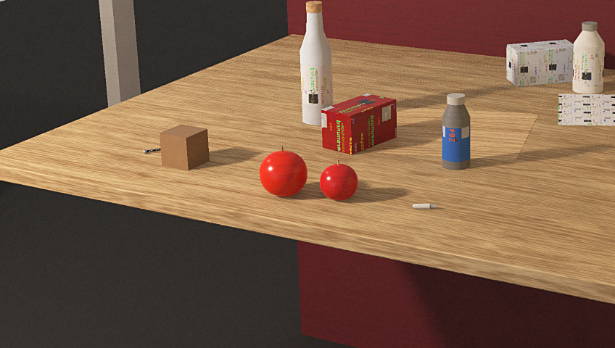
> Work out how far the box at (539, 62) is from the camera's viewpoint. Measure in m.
2.82 m
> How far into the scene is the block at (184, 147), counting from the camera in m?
2.39 m
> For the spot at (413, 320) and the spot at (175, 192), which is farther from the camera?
the spot at (413, 320)
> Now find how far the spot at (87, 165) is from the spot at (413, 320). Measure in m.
1.22 m
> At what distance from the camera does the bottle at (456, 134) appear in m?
2.33 m
